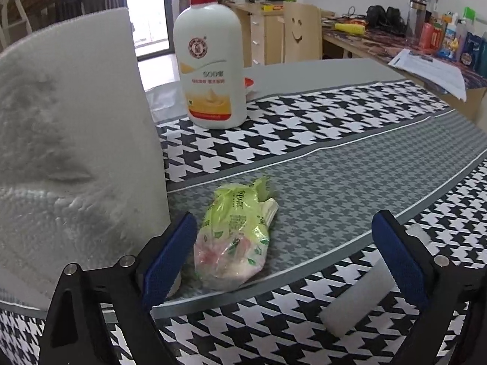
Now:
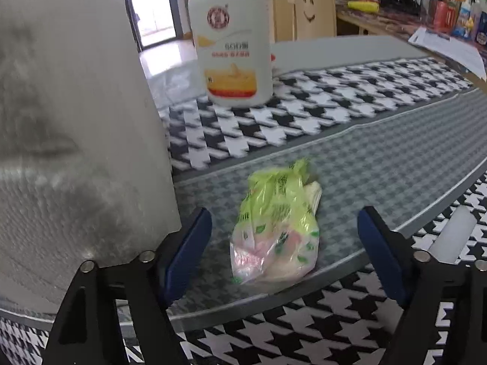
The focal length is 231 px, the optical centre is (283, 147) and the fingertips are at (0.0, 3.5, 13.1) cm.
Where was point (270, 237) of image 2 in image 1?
[226, 241]
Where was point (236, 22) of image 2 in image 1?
[213, 53]
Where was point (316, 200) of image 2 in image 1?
[271, 213]
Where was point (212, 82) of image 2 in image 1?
[193, 105]
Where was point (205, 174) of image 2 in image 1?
[181, 188]
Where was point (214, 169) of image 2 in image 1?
[189, 183]
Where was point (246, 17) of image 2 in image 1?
[222, 48]
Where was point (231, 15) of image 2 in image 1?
[208, 46]
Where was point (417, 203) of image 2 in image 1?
[370, 220]
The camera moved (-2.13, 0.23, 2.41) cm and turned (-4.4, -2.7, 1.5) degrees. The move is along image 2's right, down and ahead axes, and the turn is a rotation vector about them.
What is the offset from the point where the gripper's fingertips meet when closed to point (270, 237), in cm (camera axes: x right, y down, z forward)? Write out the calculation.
In image 1: (226, 241)
Lens distortion: too large to triangulate
Estimated depth ≈ 11.2 cm
Right of the camera ≈ -0.7 cm
Down from the camera ≈ 4.6 cm
Offset = (right, down, depth) - fingertips = (-0.7, 4.6, 11.2) - (0.0, 3.5, 13.1) = (-0.7, 1.1, -1.9) cm
Between the fingers? yes
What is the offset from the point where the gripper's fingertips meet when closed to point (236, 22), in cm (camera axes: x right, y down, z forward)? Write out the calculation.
In image 1: (213, 53)
Lens distortion: too large to triangulate
Estimated depth ≈ 18.0 cm
Right of the camera ≈ -4.2 cm
Down from the camera ≈ -11.1 cm
Offset = (right, down, depth) - fingertips = (-4.2, -11.1, 18.0) - (0.0, 3.5, 13.1) = (-4.2, -14.6, 4.9) cm
Between the fingers? no
